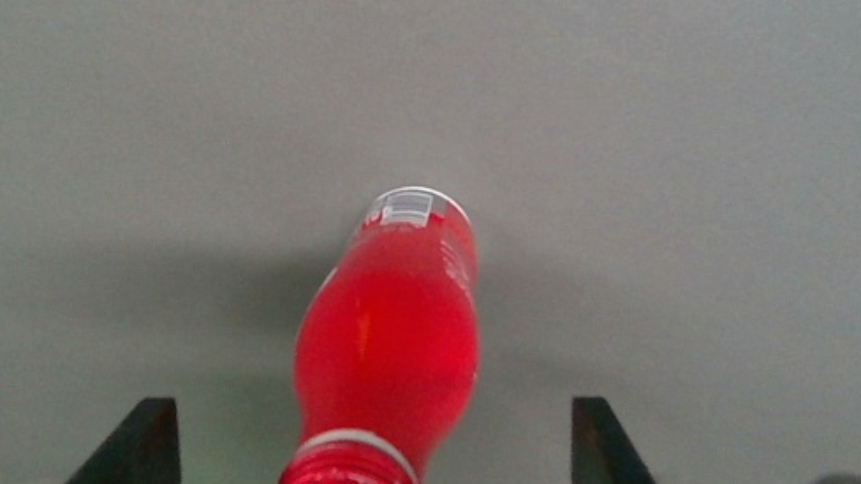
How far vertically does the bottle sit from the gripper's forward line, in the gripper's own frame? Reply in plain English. The TCP, moving up or down in the tool frame to center on the bottle, needs to go 0.6 cm up.
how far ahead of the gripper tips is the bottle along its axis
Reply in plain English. Counting only the direction the gripper points, the bottle is ahead of the jaw tips by 1.3 cm.
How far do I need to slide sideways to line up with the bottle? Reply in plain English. With respect to the gripper tips, the lateral displacement of the bottle is 0.4 cm right.
